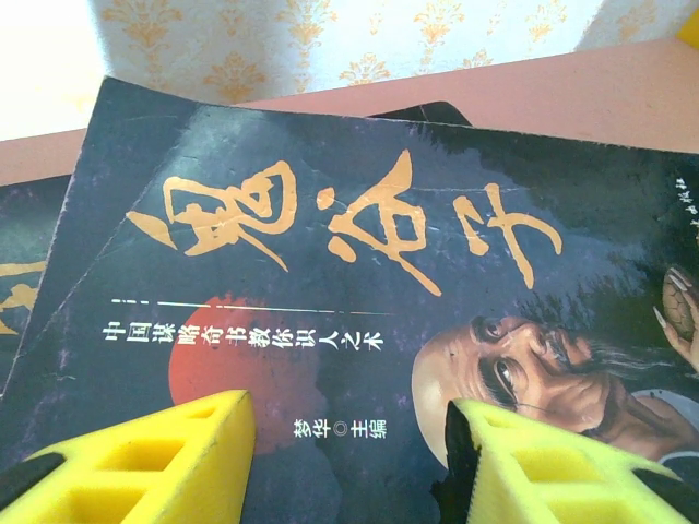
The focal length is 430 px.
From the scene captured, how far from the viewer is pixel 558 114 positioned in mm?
249

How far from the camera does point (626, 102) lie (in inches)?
10.60

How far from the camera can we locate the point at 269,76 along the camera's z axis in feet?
1.427

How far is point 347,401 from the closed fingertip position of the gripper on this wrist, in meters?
0.024

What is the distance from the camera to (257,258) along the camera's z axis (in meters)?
0.134

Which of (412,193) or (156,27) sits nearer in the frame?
(412,193)

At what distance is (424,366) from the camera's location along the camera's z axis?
12.5cm

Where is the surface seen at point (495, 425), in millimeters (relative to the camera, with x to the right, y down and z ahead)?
(28, 30, 79)

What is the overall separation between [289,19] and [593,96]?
271 millimetres

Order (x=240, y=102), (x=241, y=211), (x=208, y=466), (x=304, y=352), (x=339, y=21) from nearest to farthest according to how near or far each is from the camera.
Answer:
(x=208, y=466)
(x=304, y=352)
(x=241, y=211)
(x=339, y=21)
(x=240, y=102)

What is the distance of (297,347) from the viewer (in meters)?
0.122

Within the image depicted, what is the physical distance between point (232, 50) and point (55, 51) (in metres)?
0.145

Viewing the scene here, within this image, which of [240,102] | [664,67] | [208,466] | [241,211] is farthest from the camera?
[240,102]

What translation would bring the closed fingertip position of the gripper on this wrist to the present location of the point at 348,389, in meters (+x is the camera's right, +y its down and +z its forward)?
(0.000, 0.000, 0.025)

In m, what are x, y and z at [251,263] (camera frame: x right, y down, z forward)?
(-0.029, 0.000, 0.133)

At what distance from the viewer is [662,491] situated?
0.187 ft

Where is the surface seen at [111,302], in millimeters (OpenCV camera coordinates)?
(-66, 11, 121)

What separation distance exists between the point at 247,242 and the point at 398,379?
0.205 feet

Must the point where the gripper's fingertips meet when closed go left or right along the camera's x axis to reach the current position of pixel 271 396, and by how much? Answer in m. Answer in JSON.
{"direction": "left", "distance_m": 0.021}

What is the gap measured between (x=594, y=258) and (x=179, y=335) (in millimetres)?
142

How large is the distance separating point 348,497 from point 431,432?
0.027 m

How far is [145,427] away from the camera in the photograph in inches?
3.03

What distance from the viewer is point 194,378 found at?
0.114 meters

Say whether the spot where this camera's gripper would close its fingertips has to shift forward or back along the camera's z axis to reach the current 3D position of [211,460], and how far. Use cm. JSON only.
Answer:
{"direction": "back", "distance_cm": 2.4}

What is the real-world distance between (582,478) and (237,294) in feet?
0.314

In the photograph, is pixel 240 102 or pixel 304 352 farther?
pixel 240 102
